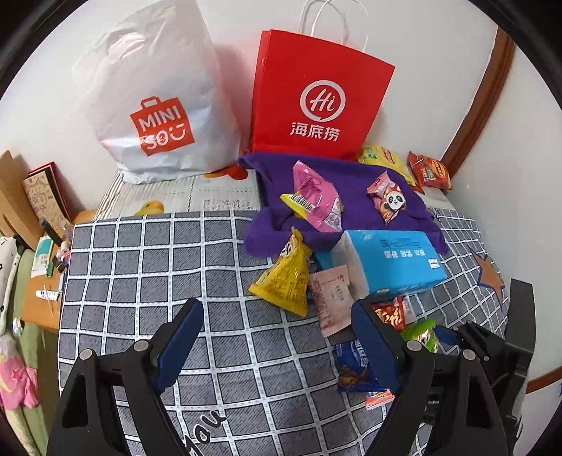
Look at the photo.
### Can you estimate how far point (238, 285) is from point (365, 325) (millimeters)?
179

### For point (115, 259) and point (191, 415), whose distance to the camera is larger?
point (115, 259)

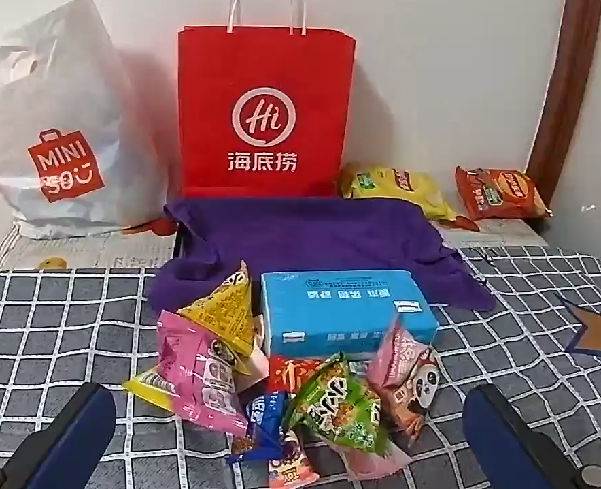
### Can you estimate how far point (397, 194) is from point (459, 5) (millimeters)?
351

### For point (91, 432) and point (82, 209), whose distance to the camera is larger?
point (82, 209)

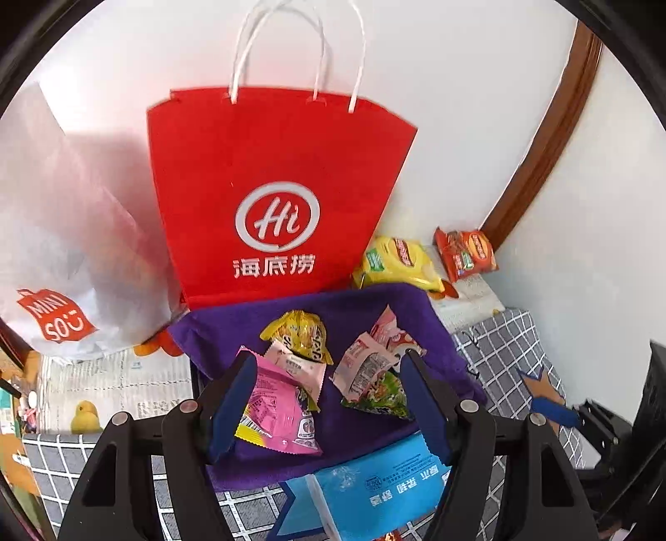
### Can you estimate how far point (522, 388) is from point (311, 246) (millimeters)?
438

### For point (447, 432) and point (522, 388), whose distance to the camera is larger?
point (522, 388)

